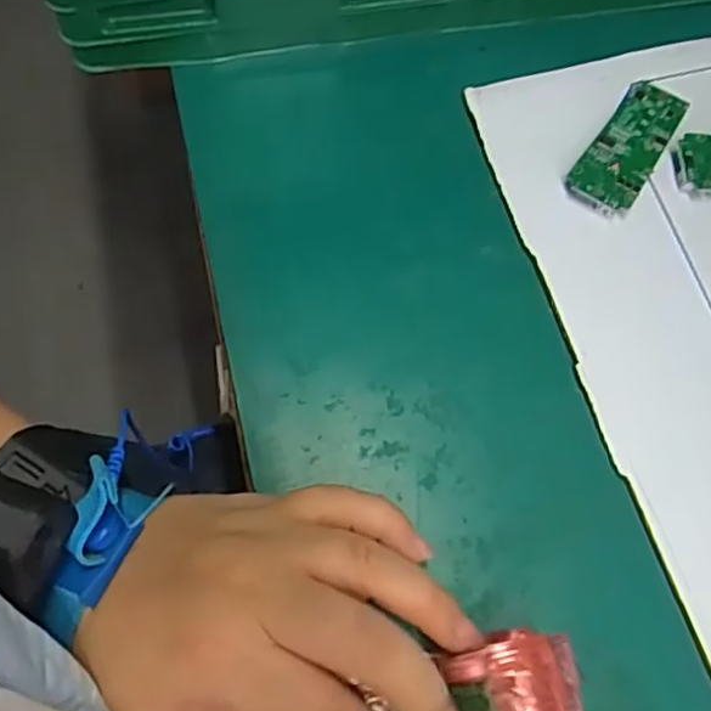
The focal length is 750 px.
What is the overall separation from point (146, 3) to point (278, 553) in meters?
0.234

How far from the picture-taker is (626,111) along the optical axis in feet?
1.084

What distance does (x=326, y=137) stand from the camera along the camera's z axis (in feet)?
1.313

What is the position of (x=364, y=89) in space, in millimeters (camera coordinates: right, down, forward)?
(4, -133, 377)

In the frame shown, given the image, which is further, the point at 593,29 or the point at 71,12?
the point at 593,29

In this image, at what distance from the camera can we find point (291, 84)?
1.213ft

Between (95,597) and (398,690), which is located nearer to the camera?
(398,690)

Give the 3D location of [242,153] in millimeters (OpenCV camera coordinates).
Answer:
(-61, -108, 402)

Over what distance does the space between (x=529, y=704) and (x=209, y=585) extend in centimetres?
9.7

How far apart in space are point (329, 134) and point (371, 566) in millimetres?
253

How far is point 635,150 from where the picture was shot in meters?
0.320

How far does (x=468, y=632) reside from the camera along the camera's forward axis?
23.1 cm

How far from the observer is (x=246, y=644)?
0.208 meters

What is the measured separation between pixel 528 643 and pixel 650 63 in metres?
0.263

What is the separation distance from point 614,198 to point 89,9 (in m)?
0.230

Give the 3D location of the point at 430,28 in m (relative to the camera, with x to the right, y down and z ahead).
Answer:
(0.035, -0.151, 0.351)

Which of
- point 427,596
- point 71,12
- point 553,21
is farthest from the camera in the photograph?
point 553,21

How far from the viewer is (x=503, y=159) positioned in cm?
32.2

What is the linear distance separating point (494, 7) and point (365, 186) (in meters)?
0.118

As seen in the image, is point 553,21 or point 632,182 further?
point 553,21

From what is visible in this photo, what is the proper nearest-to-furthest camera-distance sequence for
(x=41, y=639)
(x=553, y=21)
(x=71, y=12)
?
(x=41, y=639)
(x=71, y=12)
(x=553, y=21)

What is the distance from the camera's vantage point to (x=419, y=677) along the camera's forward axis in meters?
0.207

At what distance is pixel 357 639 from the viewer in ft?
0.673
